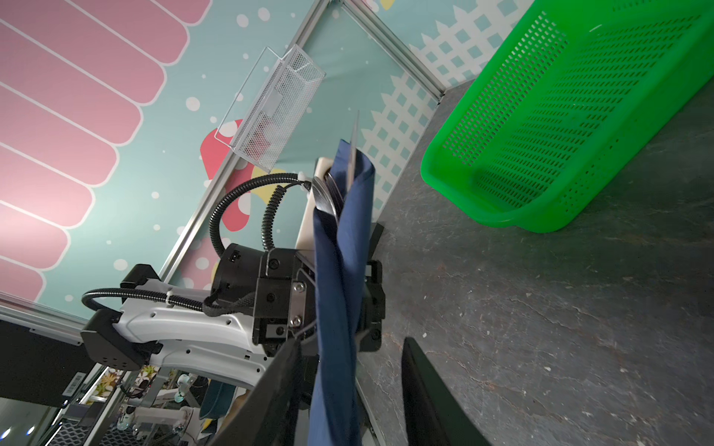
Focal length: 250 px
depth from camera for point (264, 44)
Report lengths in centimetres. approx. 64.3cm
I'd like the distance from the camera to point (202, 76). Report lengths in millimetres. approx. 612mm
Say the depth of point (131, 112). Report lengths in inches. approx. 22.8in
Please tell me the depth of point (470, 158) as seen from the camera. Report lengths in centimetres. approx. 47.0cm
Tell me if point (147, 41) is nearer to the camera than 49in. yep
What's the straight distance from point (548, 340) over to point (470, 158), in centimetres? approx. 30.2cm
